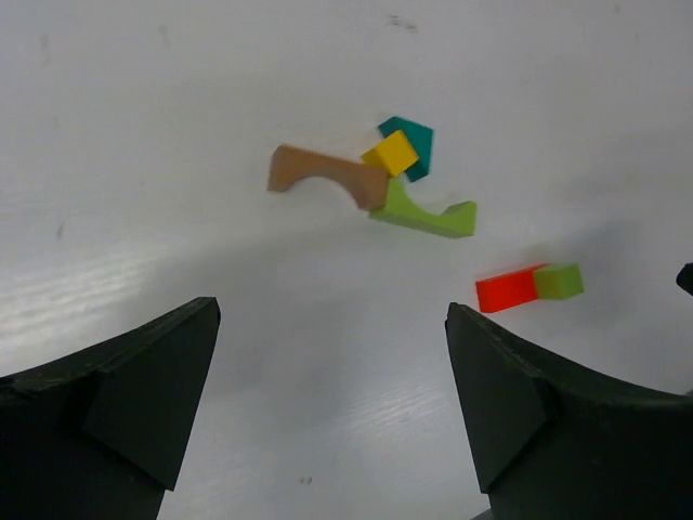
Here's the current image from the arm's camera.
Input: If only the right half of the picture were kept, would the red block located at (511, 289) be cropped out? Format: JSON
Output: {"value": "no"}
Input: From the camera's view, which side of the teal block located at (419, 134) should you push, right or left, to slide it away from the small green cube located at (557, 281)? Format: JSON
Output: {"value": "right"}
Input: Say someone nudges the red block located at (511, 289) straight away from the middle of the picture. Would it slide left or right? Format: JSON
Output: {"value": "right"}
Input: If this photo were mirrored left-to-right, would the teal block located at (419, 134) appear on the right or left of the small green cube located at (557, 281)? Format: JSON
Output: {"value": "right"}
